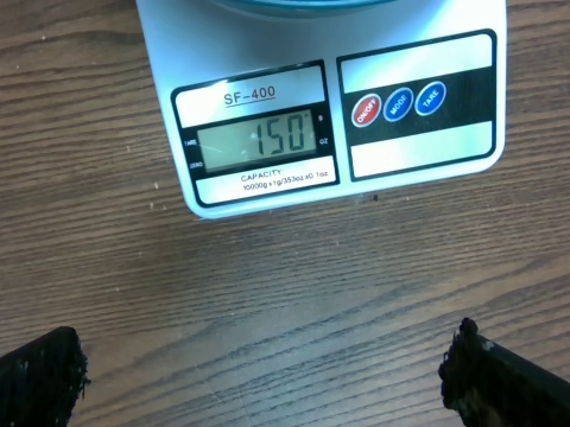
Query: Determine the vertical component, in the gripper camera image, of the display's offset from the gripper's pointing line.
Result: up 0.027 m
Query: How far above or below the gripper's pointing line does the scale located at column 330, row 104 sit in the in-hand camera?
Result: up 0.041 m
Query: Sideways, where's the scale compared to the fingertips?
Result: right 0.026 m
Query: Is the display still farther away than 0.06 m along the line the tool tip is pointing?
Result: yep
